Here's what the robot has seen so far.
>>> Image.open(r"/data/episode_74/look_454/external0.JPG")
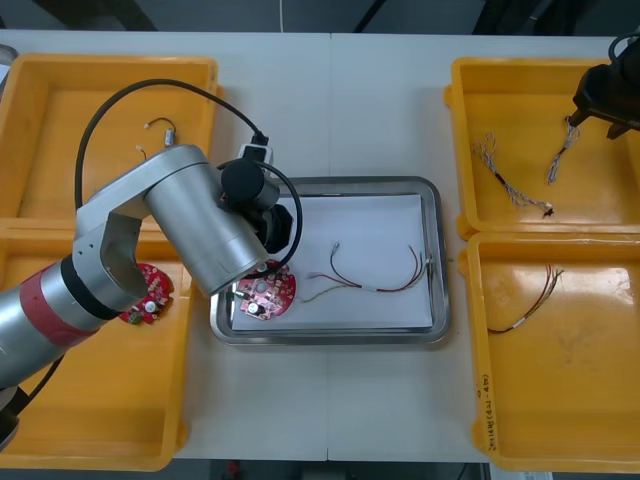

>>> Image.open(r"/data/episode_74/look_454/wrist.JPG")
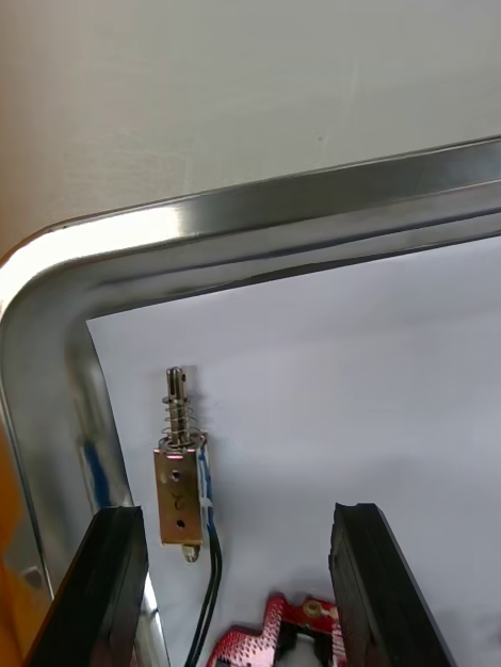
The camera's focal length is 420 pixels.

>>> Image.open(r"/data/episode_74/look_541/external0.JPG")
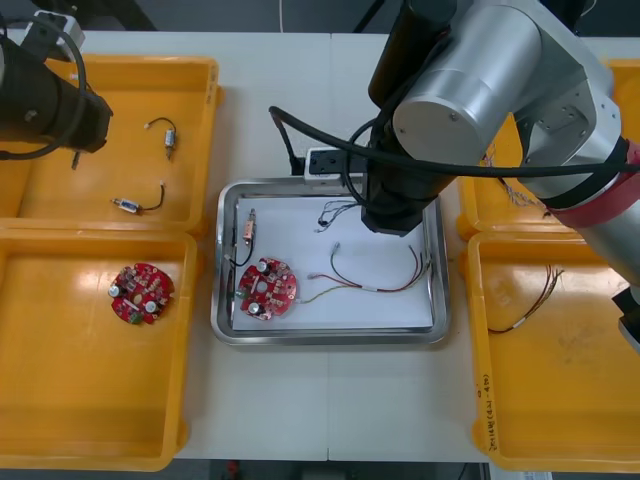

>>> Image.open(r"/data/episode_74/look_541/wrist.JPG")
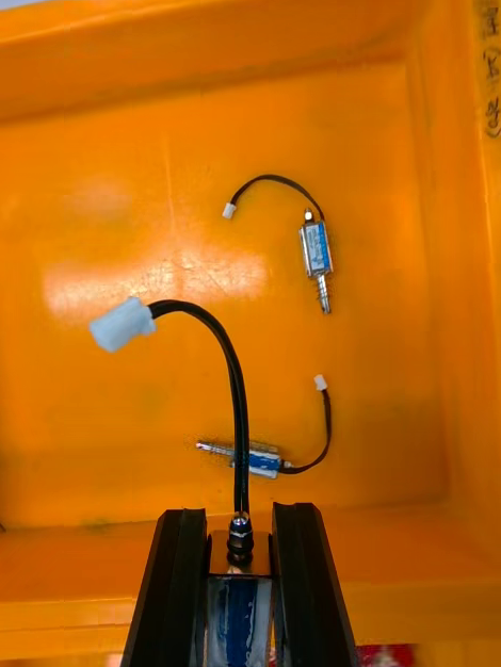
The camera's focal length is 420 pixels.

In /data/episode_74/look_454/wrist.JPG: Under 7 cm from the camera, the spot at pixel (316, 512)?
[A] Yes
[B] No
[B] No
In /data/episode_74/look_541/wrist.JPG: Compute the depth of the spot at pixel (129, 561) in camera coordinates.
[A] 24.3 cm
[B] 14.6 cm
[A] 24.3 cm
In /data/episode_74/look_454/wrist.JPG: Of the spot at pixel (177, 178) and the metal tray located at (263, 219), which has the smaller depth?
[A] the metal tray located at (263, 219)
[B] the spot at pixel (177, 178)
[A] the metal tray located at (263, 219)
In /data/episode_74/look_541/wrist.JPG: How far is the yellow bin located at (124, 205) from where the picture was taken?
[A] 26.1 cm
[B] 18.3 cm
[A] 26.1 cm
